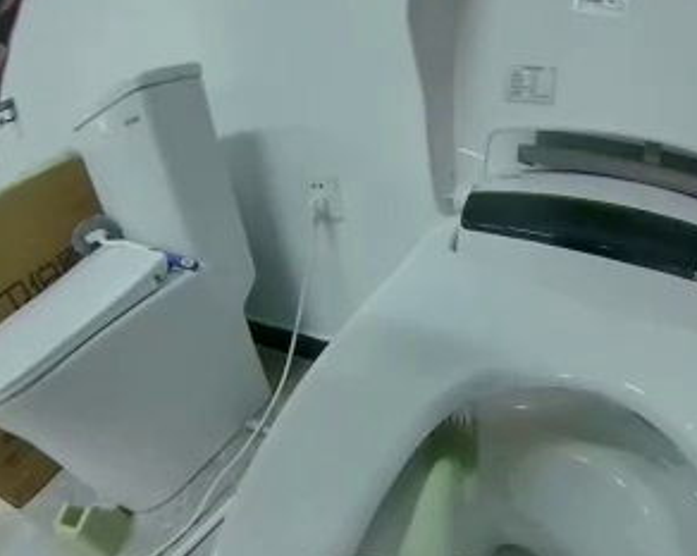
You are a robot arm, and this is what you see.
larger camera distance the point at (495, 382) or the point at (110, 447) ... The point at (110, 447).
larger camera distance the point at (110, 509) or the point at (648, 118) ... The point at (110, 509).
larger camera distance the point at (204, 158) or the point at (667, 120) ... The point at (204, 158).
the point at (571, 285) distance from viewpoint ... 241 mm.
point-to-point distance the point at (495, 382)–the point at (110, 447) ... 655 mm.
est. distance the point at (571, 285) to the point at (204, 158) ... 610 mm.
